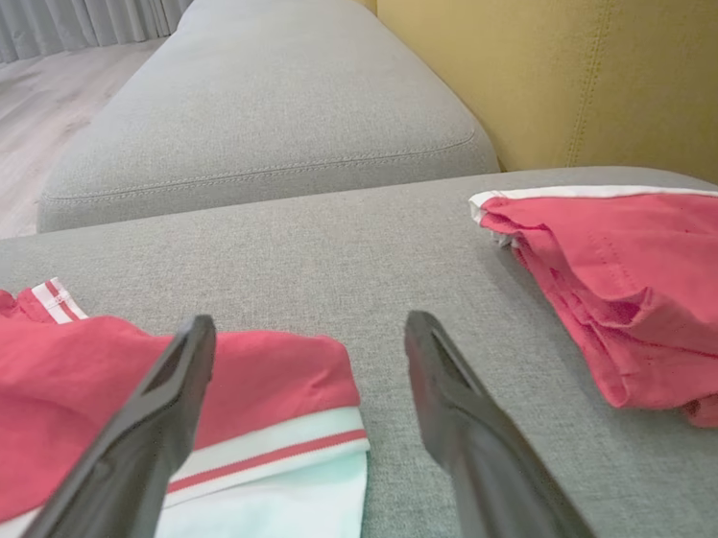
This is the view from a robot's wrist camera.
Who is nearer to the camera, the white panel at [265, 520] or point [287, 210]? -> The white panel at [265, 520].
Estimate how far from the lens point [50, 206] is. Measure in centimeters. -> It's about 50.3 centimeters away.
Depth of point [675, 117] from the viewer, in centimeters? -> I'd estimate 49.6 centimeters.
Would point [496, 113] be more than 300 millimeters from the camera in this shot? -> yes
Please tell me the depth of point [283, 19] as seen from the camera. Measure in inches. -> That's 41.8 inches.
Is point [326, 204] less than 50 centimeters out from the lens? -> yes
